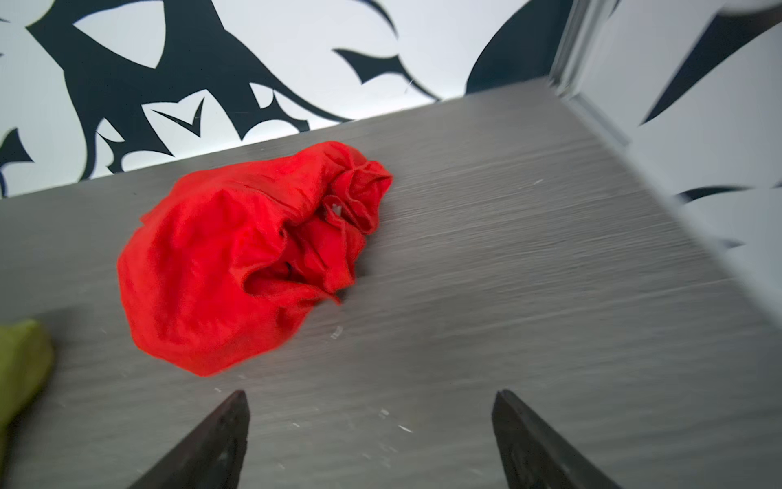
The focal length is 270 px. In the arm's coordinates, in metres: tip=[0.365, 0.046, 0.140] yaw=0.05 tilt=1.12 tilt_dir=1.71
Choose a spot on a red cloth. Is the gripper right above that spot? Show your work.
Red cloth: at (248, 247)
Where the gripper would land: (406, 436)
Gap right in the picture ≈ -0.115 m
Gap up in the picture ≈ 0.121 m
Picture right, in the arm's axes = (cos(yaw), sin(yaw)) = (cos(0.05), sin(0.05)) = (0.999, 0.050)
Picture up, in the arm's axes = (-sin(yaw), cos(yaw)) = (-0.050, 0.999)
Move = gap right × picture right + gap up × picture up = -0.115 × (0.999, 0.050) + 0.121 × (-0.050, 0.999) = (-0.121, 0.115) m
Target = tip + move = (0.365, 0.046) + (-0.121, 0.115) = (0.244, 0.161) m
Distance to move = √((-0.121)² + 0.115²) = 0.167 m
Lined up (within 0.02 m)? 0.167 ≥ 0.02, so no
